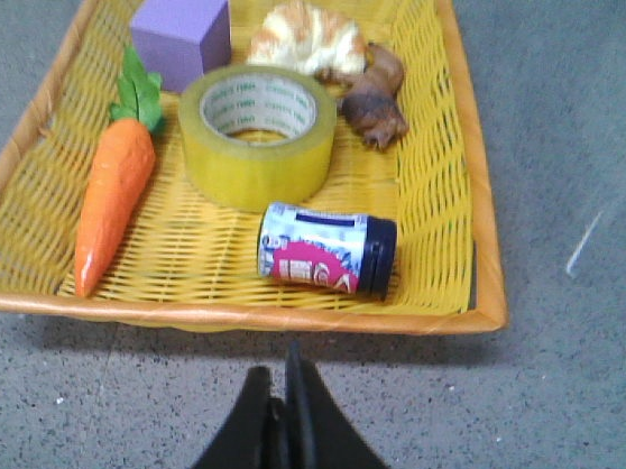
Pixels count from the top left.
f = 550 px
Prompt: If a push sent the tape sliding away from the toy carrot, which direction would it head from the camera's viewpoint, right or left?
Response: right

Prompt: Trimming one side off the image so that the toy carrot stays in, which side goes, the right or left?
Response: right

